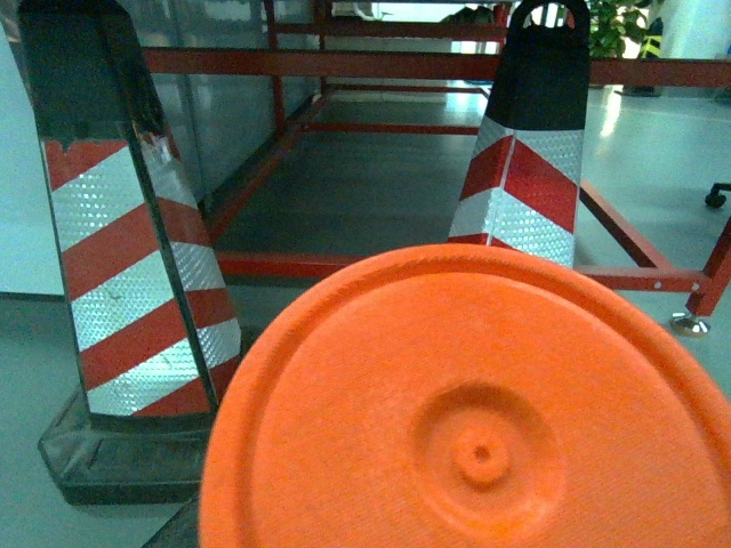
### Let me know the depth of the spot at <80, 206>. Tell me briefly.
56.0 centimetres or so.

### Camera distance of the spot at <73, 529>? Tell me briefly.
About 66.3 centimetres from the camera.

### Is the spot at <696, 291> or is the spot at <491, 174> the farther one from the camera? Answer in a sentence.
My answer is the spot at <696, 291>.

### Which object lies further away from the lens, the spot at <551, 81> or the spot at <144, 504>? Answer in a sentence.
The spot at <144, 504> is the farther one.

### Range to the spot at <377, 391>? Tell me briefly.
About 7.6 centimetres.

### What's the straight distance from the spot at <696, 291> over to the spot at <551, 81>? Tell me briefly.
About 75.2 centimetres apart.

